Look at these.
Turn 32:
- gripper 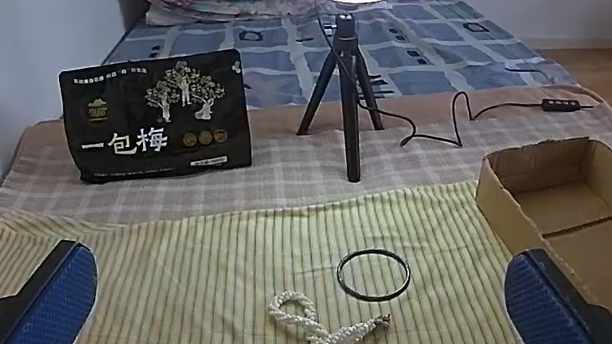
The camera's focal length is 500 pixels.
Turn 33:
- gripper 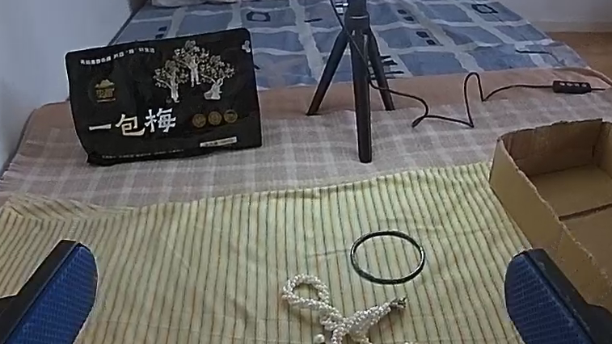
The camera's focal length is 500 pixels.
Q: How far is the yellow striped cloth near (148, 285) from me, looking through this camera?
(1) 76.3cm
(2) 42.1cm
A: (2)
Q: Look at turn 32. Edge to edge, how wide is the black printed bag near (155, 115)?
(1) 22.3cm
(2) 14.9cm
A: (2)
